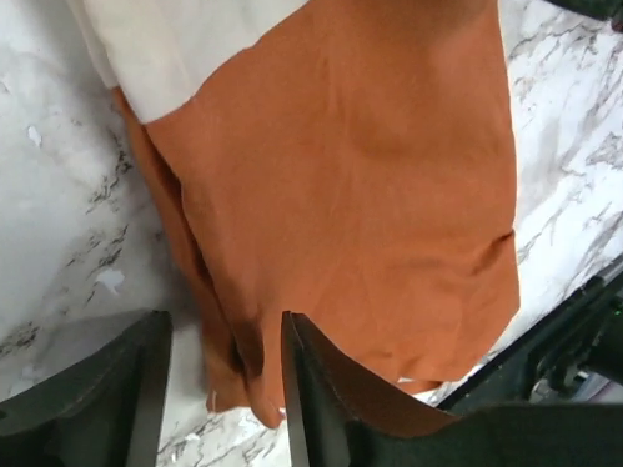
fingertips to the fabric at pixel column 326, row 155 along approach axis:
0.049 meters
side shift to align with the fabric at pixel column 326, row 155:
0.033 meters right
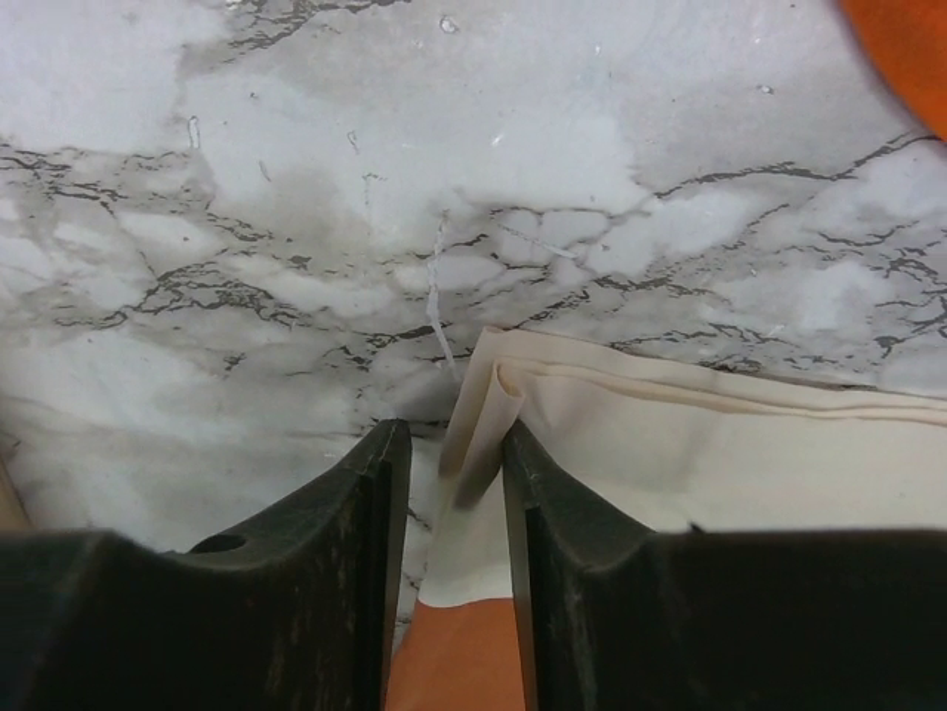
fingertips to the fabric at pixel column 903, row 33 along approach axis:
0.023 meters
side shift to align with the fabric at pixel column 903, row 33:
0.078 meters right
